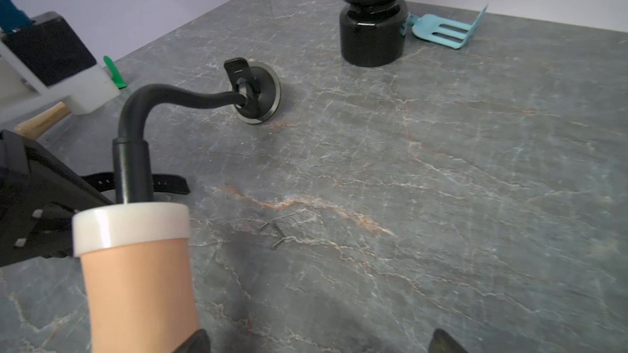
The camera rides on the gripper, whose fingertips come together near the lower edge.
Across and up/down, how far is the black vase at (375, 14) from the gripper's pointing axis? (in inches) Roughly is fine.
Right 3 inches, then up 6 inches.
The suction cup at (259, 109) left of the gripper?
Yes.
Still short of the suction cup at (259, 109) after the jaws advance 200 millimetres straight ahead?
Yes.
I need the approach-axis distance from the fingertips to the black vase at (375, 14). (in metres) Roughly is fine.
Approx. 0.32 metres.
